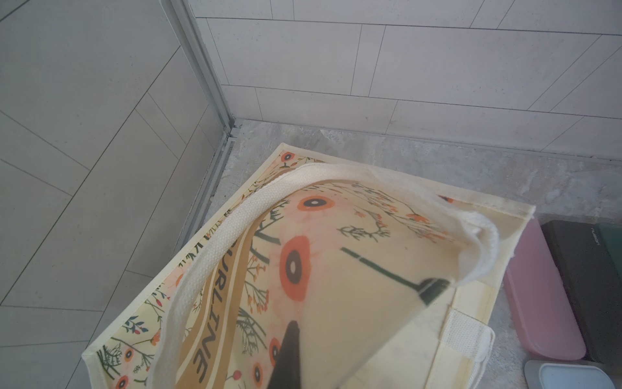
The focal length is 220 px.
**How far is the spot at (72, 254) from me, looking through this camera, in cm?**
27.8

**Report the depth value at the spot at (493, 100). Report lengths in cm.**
40.2

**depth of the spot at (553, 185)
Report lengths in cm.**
41.5

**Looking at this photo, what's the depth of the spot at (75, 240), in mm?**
280

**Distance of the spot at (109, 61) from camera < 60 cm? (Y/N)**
Y

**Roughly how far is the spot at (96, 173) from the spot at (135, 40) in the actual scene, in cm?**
19.0

